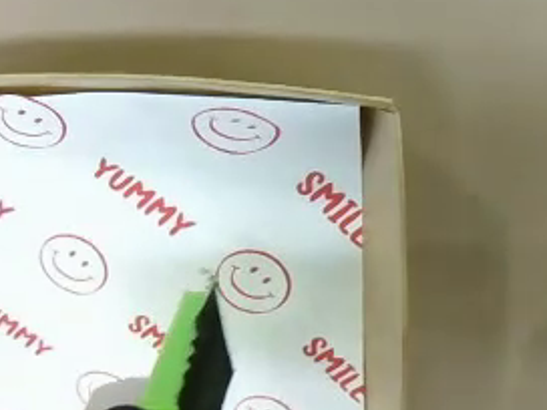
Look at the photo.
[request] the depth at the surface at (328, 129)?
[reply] Around 15.0 cm
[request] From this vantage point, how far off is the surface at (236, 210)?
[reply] Around 16.6 cm
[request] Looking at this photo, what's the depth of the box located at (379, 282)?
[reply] Around 16.8 cm
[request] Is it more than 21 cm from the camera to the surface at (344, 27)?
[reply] No
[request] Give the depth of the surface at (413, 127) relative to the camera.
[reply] Around 15.1 cm
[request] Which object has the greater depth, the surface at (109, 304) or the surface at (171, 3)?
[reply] The surface at (109, 304)
